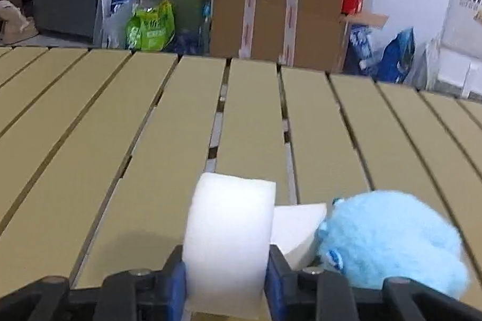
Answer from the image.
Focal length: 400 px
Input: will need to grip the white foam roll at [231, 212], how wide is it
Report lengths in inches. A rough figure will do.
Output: 1 inch.
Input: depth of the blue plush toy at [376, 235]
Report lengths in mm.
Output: 185 millimeters.
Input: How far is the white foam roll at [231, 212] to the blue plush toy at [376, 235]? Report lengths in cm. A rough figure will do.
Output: 9 centimeters.
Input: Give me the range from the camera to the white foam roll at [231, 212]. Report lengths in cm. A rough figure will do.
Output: 13 centimeters.
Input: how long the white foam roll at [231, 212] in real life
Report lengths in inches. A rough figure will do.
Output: 2 inches.
